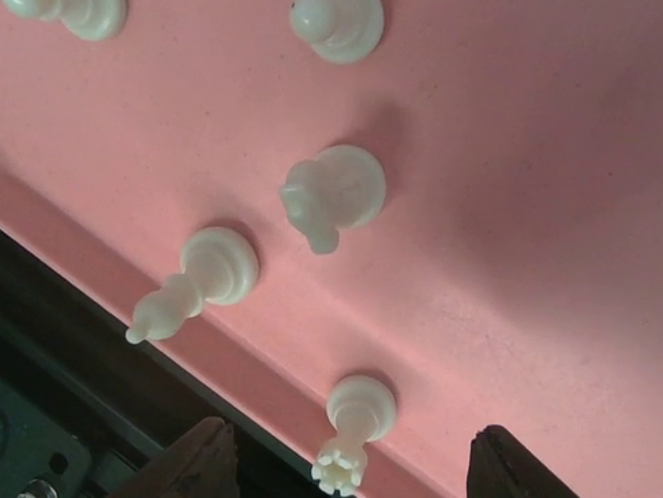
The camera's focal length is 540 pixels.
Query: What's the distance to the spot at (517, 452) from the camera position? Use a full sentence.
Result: The spot at (517, 452) has a depth from the camera of 7.6 cm.
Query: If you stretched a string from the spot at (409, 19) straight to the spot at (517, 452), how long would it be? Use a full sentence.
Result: The real-world distance between the spot at (409, 19) and the spot at (517, 452) is approximately 7.9 cm.
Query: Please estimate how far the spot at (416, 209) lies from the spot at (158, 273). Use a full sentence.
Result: Going straight from the spot at (416, 209) to the spot at (158, 273) covers 7.1 cm.
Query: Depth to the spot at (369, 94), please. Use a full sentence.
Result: In this image, the depth of the spot at (369, 94) is roughly 10.9 cm.
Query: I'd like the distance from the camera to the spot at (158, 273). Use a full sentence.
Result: The depth of the spot at (158, 273) is 14.2 cm.
